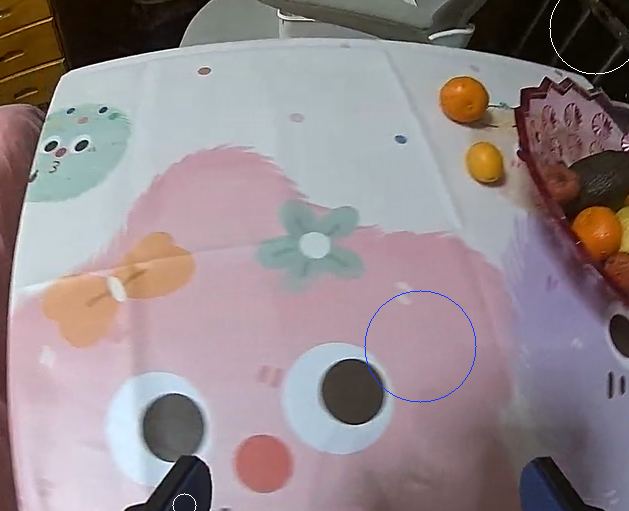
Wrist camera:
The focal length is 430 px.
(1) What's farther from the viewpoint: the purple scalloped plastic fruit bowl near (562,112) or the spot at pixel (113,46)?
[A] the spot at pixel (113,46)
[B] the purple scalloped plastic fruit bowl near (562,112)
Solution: A
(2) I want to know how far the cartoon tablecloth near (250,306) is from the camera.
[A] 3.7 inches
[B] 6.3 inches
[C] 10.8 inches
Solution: C
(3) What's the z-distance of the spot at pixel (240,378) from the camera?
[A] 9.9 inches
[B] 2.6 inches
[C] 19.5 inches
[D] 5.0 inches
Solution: A
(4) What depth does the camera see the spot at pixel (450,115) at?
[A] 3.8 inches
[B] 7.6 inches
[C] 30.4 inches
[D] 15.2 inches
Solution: D
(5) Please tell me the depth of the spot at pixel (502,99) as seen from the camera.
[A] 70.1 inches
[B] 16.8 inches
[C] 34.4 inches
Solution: B
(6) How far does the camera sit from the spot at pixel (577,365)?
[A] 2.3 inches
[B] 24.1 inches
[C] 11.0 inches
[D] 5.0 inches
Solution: C
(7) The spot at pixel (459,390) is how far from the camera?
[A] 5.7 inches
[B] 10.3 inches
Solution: B
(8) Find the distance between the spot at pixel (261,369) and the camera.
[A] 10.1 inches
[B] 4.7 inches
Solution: A
